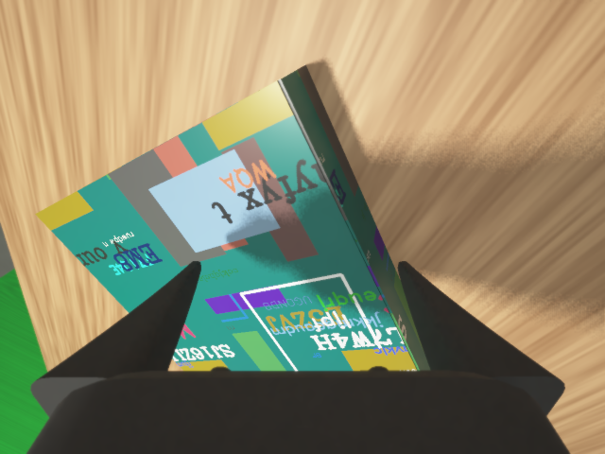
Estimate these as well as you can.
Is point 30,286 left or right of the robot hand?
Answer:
left
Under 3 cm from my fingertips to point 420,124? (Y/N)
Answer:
N
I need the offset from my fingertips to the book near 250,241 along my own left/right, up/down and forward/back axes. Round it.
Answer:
2 cm left, 0 cm up and 1 cm forward
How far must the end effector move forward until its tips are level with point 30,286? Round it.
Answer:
12 cm
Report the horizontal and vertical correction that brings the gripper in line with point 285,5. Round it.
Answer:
1 cm left and 9 cm up
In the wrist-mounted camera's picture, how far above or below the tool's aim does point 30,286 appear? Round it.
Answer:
12 cm down
